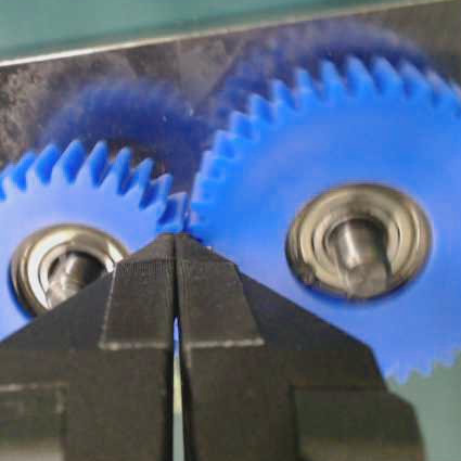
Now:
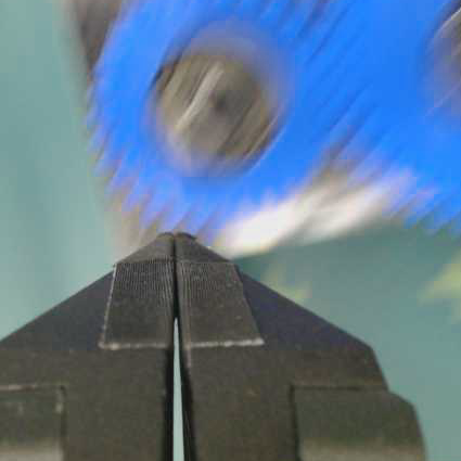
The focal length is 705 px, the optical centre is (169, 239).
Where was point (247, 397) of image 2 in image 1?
on the gripper
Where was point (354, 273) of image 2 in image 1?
hidden
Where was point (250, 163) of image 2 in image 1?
hidden
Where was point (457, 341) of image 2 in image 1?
hidden
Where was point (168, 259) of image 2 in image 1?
on the gripper
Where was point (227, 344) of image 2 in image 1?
on the gripper
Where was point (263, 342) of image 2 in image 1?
on the gripper
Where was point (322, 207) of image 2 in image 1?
hidden
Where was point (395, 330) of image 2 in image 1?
hidden
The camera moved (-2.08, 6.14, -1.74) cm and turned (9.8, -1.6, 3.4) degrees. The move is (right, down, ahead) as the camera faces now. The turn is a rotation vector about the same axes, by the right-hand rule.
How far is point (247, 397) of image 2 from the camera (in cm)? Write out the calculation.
Same point in image 1: it moves with the camera, so can't triangulate
Depth by eye ≈ 8.0 cm
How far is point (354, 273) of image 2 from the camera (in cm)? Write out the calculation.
Same point in image 1: hidden, so can't triangulate
Depth by eye ≈ 26.0 cm
